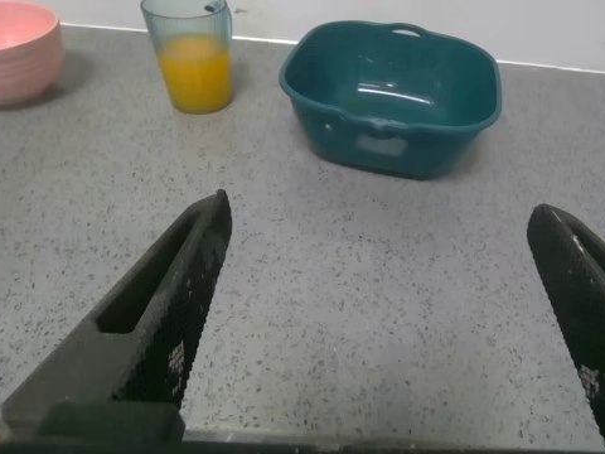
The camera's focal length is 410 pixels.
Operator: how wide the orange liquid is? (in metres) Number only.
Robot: 0.076
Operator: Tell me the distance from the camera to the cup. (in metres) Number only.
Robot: 0.444
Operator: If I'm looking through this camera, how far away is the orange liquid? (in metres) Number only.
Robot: 0.469
